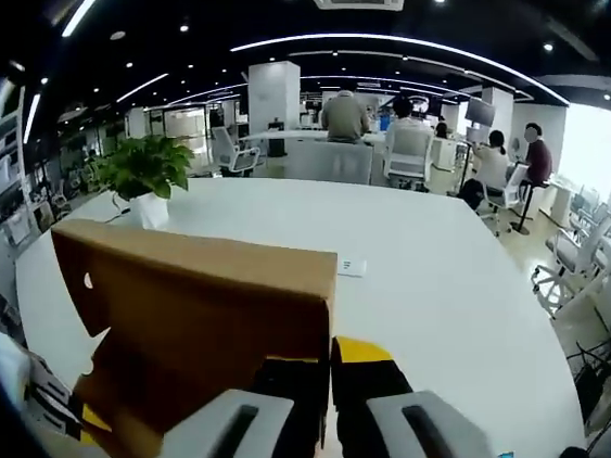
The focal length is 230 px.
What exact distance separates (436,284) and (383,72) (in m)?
6.511

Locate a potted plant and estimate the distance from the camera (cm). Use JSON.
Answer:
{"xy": [145, 176], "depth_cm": 56.9}

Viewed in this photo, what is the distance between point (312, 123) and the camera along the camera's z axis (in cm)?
541.3

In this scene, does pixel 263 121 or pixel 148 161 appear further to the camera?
pixel 263 121

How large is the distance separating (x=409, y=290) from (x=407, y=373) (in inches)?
7.32

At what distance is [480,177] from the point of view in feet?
7.286

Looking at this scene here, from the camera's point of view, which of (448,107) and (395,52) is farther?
(448,107)

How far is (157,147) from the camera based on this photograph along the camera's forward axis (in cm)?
58.1

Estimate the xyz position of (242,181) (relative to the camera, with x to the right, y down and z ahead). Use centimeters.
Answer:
(-31.2, -23.3, 108.7)

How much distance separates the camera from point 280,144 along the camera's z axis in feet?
14.912

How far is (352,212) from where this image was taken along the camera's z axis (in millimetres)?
734

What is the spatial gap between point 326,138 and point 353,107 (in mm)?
596

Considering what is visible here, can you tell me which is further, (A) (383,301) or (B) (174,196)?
(B) (174,196)

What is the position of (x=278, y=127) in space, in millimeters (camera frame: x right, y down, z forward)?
(-663, -2387, 5001)

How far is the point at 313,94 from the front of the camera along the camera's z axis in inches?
216.36

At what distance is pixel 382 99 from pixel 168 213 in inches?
238.54

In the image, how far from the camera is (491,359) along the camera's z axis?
234mm

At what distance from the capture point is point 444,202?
2.712 ft
